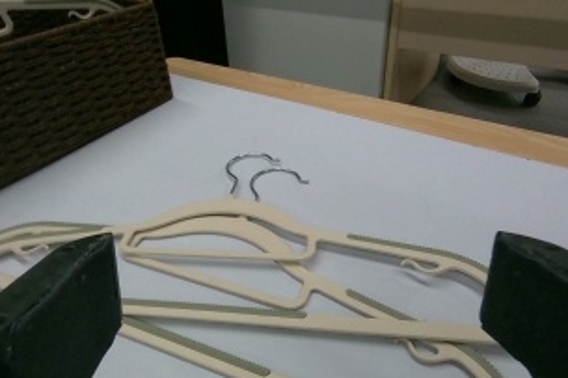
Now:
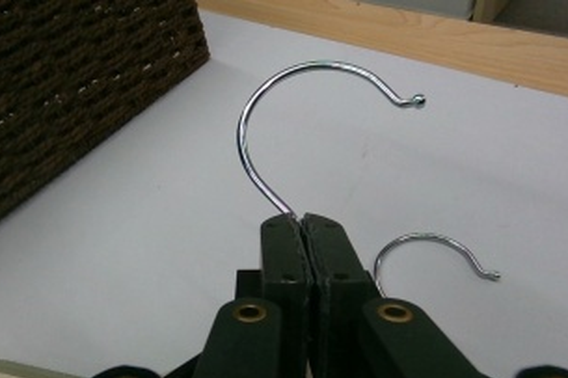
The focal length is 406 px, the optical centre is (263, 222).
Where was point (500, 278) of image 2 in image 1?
[309, 182]
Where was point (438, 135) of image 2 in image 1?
[294, 132]
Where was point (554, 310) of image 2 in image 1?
[328, 190]
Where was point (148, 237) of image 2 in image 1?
[132, 174]
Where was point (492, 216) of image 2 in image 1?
[311, 161]
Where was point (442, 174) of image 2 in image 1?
[292, 146]
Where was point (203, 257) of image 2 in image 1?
[163, 181]
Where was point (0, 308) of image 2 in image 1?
[43, 205]
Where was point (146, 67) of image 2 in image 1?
[135, 95]
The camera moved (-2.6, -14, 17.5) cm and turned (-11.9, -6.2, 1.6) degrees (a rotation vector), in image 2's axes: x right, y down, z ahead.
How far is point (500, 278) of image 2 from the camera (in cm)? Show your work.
Match in image 1: (309, 182)
Lens distortion: small
Without the rotation = (309, 182) rotated by (11.9, 6.2, -1.6) degrees = (355, 90)
Shift in y = 90 - 278 = -188 px
Pixels from centre = 90 - 222 = -132 px
Depth = (focal length * move down - pixels from centre * move ahead) / shift = (406 * (-14) - (-132) * 17.5) / (-188) = (-5684 - (-2310)) / (-188) = -3374 / (-188) = 17.9 cm
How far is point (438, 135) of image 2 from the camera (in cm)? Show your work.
Match in image 1: (294, 132)
Lens distortion: small
Without the rotation = (294, 132) rotated by (11.9, 6.2, -1.6) degrees = (339, 34)
Shift in y = 34 - 135 = -101 px
Pixels from centre = 34 - 222 = -188 px
Depth = (focal length * move down - pixels from centre * move ahead) / shift = (406 * (-14) - (-188) * 17.5) / (-101) = (-5684 - (-3290)) / (-101) = -2394 / (-101) = 23.7 cm
